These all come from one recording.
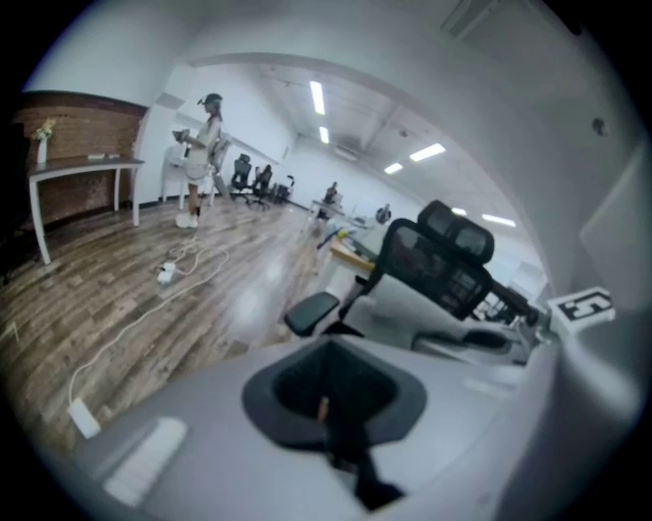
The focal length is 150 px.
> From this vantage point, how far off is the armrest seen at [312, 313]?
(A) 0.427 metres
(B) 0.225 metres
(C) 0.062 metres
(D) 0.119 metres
A
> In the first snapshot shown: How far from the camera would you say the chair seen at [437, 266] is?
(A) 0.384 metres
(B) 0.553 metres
B
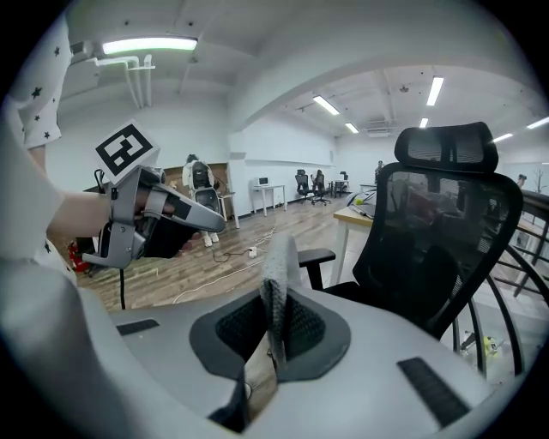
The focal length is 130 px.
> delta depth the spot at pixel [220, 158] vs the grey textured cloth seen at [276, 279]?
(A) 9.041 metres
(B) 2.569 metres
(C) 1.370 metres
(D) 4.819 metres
B
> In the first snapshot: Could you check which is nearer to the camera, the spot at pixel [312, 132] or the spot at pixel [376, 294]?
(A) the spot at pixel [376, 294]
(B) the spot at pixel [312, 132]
A
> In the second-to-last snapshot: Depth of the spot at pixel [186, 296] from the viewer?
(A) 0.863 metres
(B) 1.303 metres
A
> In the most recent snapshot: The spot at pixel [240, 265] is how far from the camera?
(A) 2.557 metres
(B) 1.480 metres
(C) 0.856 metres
B
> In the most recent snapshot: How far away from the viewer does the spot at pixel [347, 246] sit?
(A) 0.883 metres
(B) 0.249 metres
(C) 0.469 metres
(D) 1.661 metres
D
